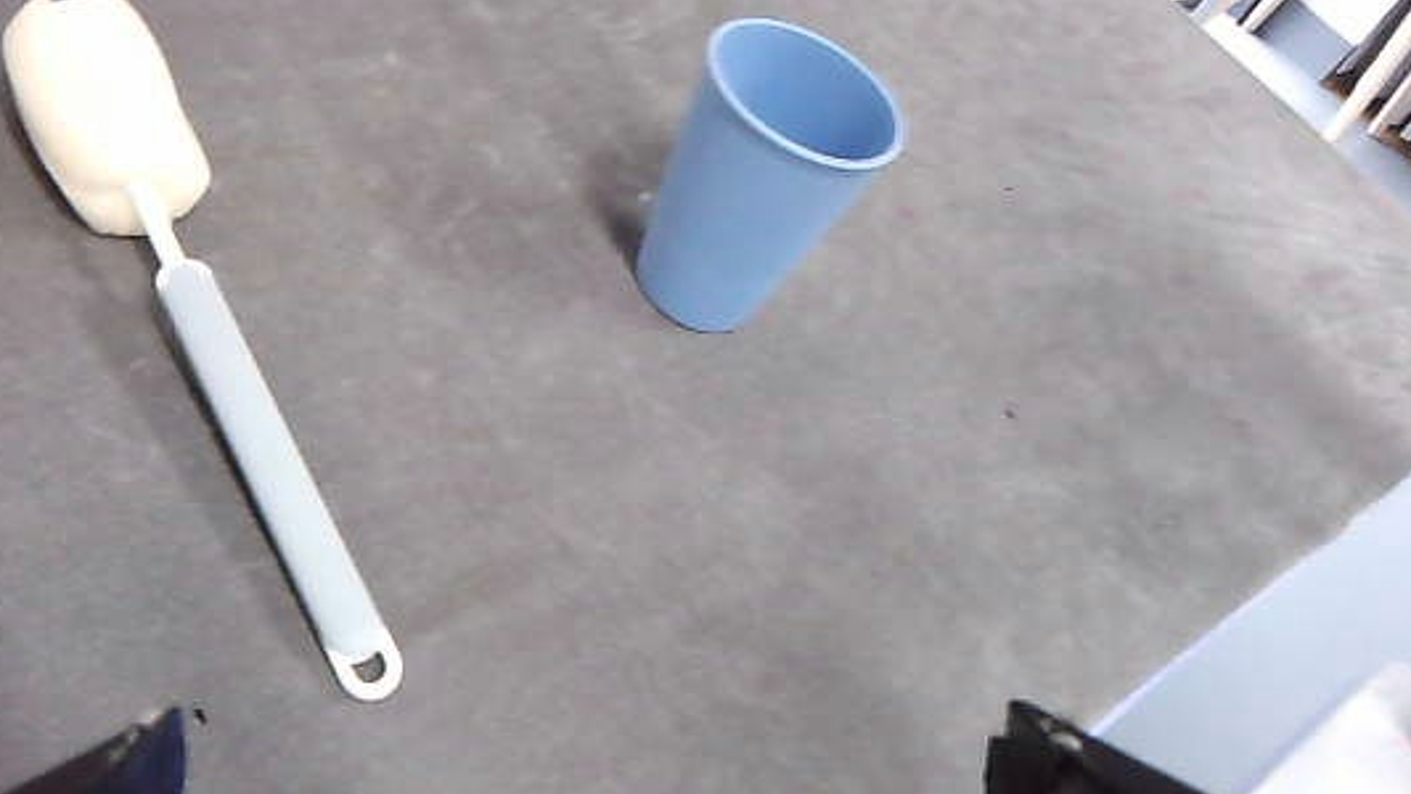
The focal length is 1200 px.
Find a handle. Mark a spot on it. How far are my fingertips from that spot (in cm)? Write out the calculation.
Where the fingertips would meet: pixel (594, 747), depth ≈ 13.3 cm
Handle: pixel (358, 647), depth ≈ 36.6 cm
Ahead = object depth - fingertip depth = 36.6 - 13.3 = 23.3 cm
Right of the fingertips ≈ -7.2 cm
Down from the fingertips ≈ 1.7 cm
Distance = √(ahead² + right² + down²) = √(23.3² + (-7.2)² + 1.7²) = 24.4 cm
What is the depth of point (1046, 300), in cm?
63.3
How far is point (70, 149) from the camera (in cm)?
41.2
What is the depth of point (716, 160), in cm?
43.9
